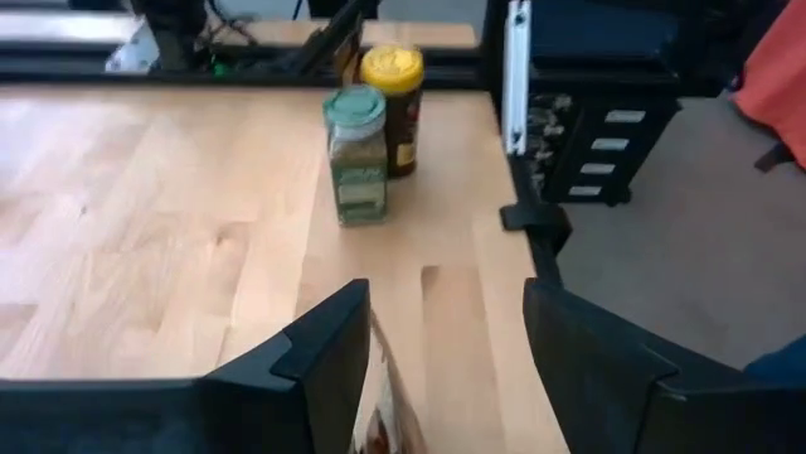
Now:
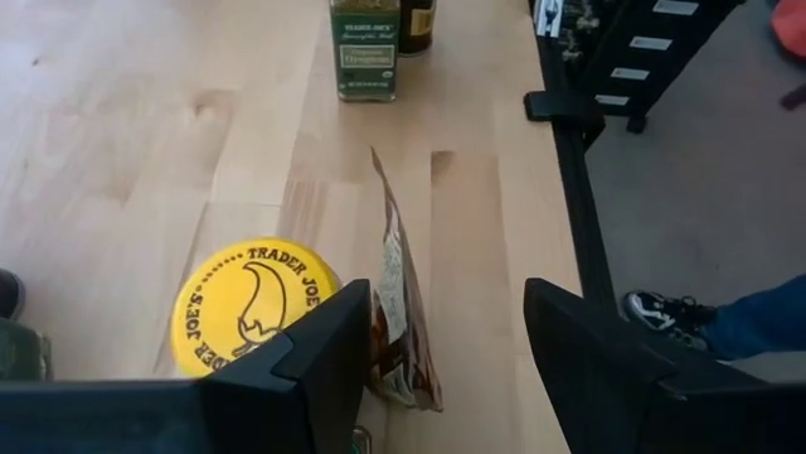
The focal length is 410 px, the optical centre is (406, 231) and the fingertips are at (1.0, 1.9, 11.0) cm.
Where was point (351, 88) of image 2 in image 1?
[349, 216]
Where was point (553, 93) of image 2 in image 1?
[525, 205]
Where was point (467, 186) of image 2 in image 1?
[454, 296]
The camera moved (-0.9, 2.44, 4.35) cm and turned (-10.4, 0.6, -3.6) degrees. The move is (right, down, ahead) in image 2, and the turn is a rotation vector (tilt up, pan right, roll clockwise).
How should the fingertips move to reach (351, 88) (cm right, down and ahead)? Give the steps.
Match in image 1: (349, 216)
Lens distortion: small
Corrected for the turn = (349, 216) rotated by (10.4, -0.6, 3.6) degrees = (347, 136)
Parallax in y = 136 - 88 = 48 px
Pixels from centre = 136 - 231 = -95 px
Depth = (focal length * move down - pixels from centre * move ahead) / parallax = (410 * 2.44 - (-95) * 4.35) / 48 = (1000.4 - (-413.25)) / 48 = 1413.65 / 48 = 29.5 cm
Right of the camera = (x - centre x) * depth / focal length = (351 - 406) * 29.5 / 410 = -4.0 cm
Down from the camera = (y - centre y) * depth / focal length = (88 - 231) * 29.5 / 410 = -10.3 cm
From the fingertips = (right, down, depth) - fingertips = (-4.0, -10.3, 29.5) - (1.0, 1.9, 11.0) = (-5.0, -12.2, 18.5) cm
Between the fingers? no
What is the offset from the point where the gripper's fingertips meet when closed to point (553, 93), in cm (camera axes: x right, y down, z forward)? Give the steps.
Match in image 1: (525, 205)
Lens distortion: small
Corrected for the turn = (525, 205) rotated by (10.4, -0.6, 3.6) degrees = (527, 137)
Parallax in y = 137 - 93 = 44 px
Pixels from centre = 137 - 231 = -94 px
Depth = (focal length * move down - pixels from centre * move ahead) / parallax = (410 * 2.44 - (-94) * 4.35) / 44 = (1000.4 - (-408.9)) / 44 = 1409.3 / 44 = 32.0 cm
Right of the camera = (x - centre x) * depth / focal length = (553 - 406) * 32.0 / 410 = 11.5 cm
Down from the camera = (y - centre y) * depth / focal length = (93 - 231) * 32.0 / 410 = -10.8 cm
From the fingertips = (right, down, depth) - fingertips = (11.5, -10.8, 32.0) - (1.0, 1.9, 11.0) = (10.5, -12.7, 21.0) cm
Between the fingers? no
